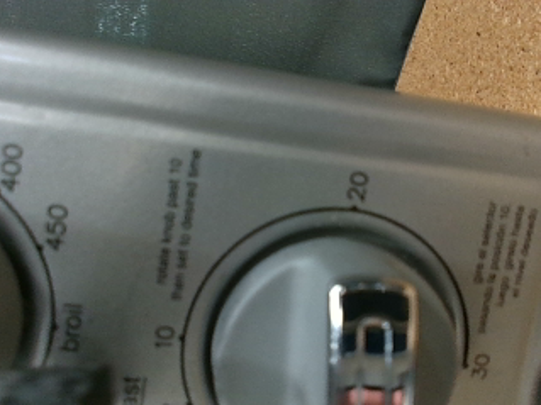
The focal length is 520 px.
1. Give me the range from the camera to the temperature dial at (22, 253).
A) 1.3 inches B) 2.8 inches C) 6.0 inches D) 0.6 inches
B
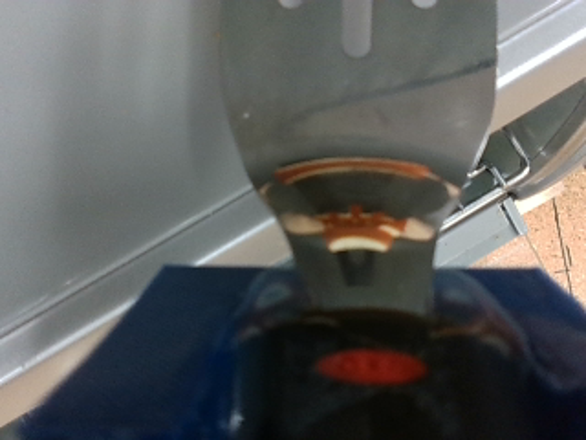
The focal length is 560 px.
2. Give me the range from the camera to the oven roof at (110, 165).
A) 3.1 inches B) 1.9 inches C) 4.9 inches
C
